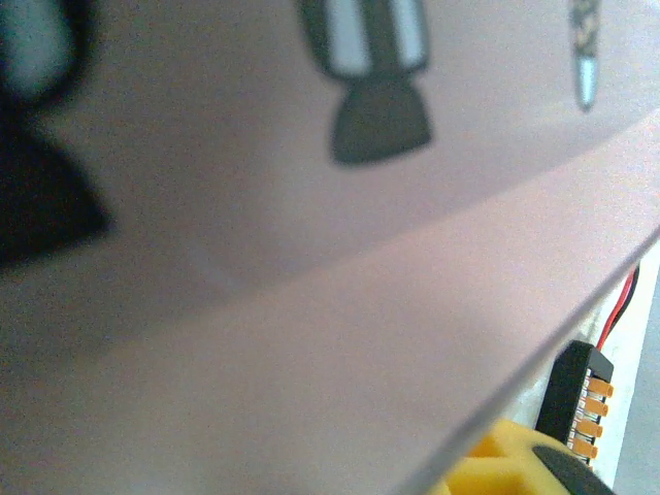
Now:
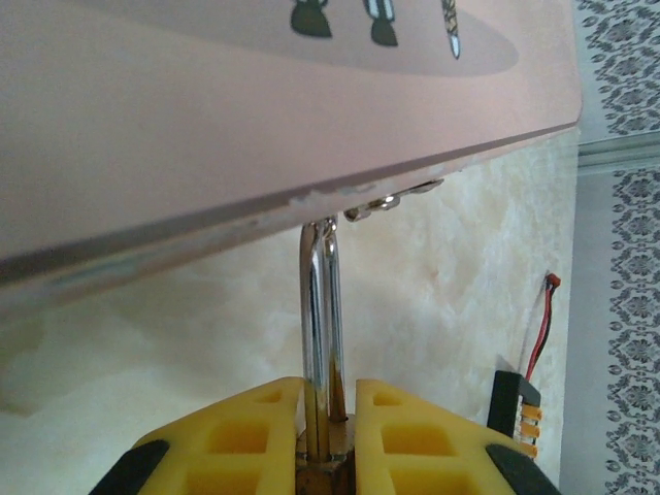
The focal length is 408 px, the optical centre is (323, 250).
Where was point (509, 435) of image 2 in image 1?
[570, 416]
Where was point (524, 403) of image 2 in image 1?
[592, 377]
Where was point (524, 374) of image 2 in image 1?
[596, 343]
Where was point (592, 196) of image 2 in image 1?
out of view
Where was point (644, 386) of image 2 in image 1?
out of view
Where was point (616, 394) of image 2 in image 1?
out of view
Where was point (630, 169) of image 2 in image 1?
out of view
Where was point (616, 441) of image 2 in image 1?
out of view
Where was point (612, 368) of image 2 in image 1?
out of view
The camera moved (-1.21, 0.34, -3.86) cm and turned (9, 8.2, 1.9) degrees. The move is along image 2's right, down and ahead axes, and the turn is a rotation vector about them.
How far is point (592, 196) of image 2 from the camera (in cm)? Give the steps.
Match in image 1: out of view, so can't triangulate
Depth by eye ≈ 63.4 cm
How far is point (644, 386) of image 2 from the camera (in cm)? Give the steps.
Match in image 1: out of view, so can't triangulate
Depth by eye ≈ 51.4 cm
